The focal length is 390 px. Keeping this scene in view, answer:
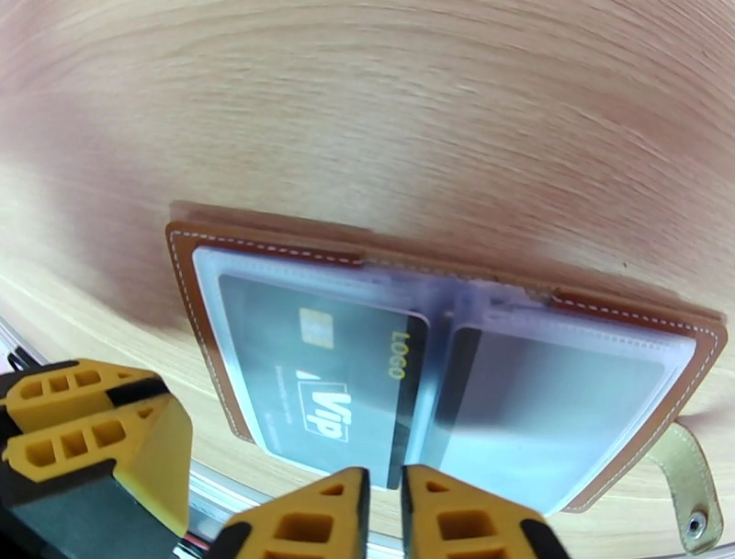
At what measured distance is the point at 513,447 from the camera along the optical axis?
98 millimetres

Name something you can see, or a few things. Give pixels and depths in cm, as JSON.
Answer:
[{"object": "brown leather card holder", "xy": [198, 303], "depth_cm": 10.9}, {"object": "greyer card", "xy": [560, 404], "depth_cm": 8.6}, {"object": "black credit card", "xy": [322, 386], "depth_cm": 10.5}]

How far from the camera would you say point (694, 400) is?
3.33 inches

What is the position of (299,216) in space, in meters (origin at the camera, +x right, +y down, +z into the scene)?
(-0.018, -0.017, 0.087)

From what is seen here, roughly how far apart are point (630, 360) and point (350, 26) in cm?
9.4

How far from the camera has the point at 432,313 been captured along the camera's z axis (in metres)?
0.08

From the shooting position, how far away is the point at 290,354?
10.2 cm

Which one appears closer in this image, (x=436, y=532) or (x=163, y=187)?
(x=436, y=532)

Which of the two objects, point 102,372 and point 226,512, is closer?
point 102,372

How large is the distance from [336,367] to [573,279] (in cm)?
6.2

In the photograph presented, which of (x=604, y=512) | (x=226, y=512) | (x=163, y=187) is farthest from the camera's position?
(x=226, y=512)

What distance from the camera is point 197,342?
12.3 cm

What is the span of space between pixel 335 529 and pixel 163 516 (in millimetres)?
56

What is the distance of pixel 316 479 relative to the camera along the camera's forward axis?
17.1cm

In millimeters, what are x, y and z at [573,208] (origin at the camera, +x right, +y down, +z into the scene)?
(39, -16, 69)

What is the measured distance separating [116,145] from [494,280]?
112 mm

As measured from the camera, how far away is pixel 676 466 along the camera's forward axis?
92 mm

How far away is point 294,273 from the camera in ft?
0.29
